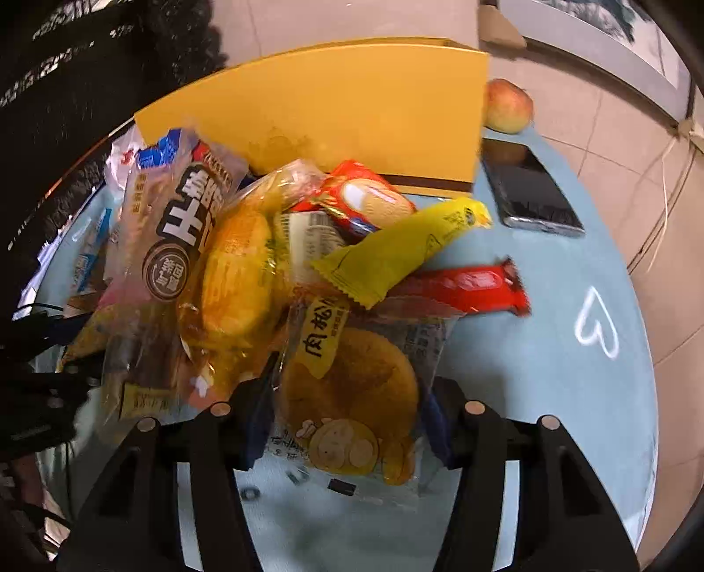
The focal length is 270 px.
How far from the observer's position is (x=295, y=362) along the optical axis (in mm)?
88

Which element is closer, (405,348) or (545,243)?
(405,348)

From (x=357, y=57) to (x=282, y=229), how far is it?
4.73 inches

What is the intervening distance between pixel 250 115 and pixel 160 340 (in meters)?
0.173

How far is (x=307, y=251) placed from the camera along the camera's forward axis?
5.64 inches

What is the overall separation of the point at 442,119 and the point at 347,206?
90 millimetres

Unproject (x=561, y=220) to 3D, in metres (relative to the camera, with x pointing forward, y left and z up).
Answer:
(0.160, -0.167, 0.053)

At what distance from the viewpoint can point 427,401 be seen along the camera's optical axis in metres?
0.082

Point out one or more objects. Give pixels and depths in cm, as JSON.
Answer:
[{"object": "box", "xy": [352, 115], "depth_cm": 15.9}]

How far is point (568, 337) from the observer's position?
117 mm

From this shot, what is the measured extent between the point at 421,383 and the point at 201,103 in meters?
0.249

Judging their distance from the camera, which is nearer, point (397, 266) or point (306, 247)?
point (397, 266)

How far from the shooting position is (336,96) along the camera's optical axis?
14.9cm

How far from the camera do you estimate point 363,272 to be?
10.4 cm

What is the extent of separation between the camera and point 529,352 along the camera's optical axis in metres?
0.118

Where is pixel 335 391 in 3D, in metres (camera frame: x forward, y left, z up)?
(0.083, 0.004, -0.033)

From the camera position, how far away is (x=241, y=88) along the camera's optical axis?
0.149 m

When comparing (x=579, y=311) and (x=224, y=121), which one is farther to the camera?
(x=224, y=121)
